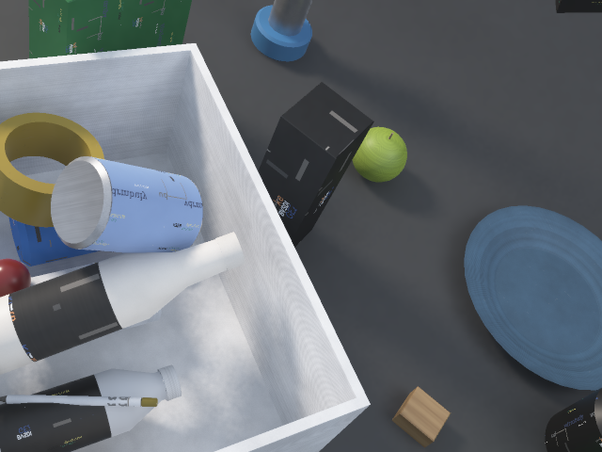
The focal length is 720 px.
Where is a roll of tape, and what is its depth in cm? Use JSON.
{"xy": [43, 142], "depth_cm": 70.1}
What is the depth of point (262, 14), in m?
1.00
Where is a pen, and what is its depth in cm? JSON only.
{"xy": [82, 400], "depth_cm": 60.6}
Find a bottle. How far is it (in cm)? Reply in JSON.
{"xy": [103, 298], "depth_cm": 58.1}
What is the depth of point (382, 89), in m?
1.04
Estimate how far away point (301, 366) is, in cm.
65.2
